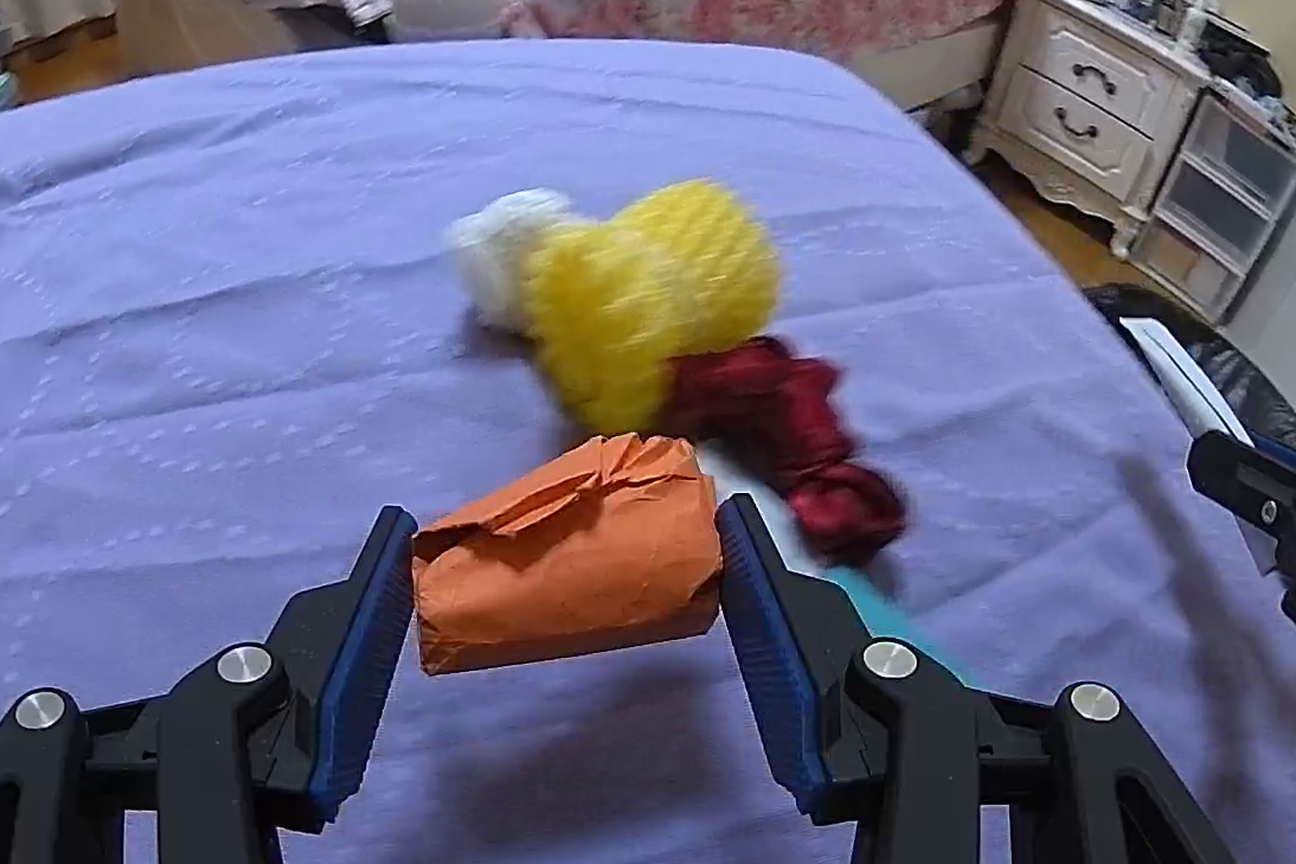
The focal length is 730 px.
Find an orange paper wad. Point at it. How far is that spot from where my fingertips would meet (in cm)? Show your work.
Where the fingertips would meet: pixel (563, 532), depth ≈ 13.1 cm
Orange paper wad: pixel (568, 567), depth ≈ 10.4 cm
Ahead = object depth − fingertip depth = 10.4 − 13.1 = -2.7 cm
Right of the fingertips ≈ 0.1 cm
Down from the fingertips ≈ -0.2 cm
Distance = √(ahead² + right² + down²) = √((-2.7)² + 0.1² + (-0.2)²) = 2.7 cm
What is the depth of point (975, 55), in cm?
142.9
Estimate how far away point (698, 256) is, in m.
0.177
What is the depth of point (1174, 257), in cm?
136.1
